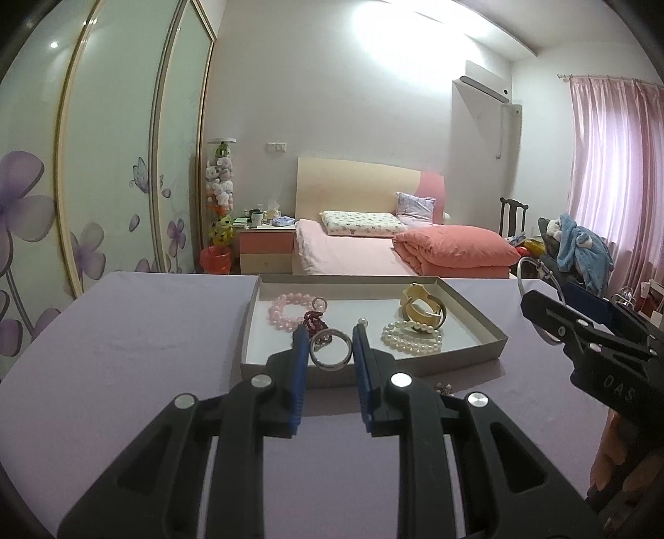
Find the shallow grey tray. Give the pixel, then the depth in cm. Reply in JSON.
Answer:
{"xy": [477, 328], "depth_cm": 33.6}

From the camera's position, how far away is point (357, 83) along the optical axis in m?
1.910

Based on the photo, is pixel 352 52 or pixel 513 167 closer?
pixel 352 52

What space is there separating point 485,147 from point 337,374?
3210mm

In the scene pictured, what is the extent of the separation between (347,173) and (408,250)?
1.009m

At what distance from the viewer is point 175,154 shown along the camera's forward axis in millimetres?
1395

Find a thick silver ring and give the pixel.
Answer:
(331, 349)

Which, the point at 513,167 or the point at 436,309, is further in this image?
the point at 513,167

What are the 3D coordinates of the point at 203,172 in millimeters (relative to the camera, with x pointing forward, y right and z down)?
(1906, -1109, -855)

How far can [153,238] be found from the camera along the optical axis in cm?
126.5

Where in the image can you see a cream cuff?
(423, 309)

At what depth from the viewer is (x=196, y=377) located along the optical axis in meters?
0.229

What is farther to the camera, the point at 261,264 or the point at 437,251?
the point at 261,264

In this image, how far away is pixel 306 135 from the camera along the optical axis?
80.05 inches

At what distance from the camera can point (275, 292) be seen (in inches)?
15.78

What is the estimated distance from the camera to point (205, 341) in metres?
0.284

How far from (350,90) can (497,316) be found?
91.99 inches

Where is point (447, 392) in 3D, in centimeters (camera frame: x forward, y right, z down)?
(23.2, 12.6, 13.2)

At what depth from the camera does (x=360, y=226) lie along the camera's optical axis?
6.278ft

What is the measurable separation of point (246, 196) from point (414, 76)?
82.34 inches
